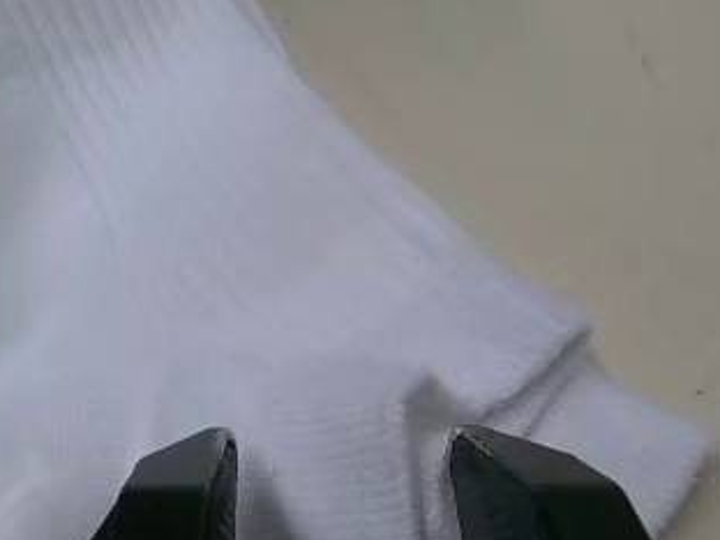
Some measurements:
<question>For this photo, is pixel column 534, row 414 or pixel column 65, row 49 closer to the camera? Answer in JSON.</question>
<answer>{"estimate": "pixel column 534, row 414"}</answer>
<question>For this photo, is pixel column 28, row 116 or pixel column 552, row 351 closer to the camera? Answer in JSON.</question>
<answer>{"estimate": "pixel column 552, row 351"}</answer>
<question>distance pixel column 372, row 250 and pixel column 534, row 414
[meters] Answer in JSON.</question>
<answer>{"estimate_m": 0.035}</answer>
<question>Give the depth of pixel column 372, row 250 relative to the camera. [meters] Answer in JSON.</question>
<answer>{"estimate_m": 0.132}</answer>
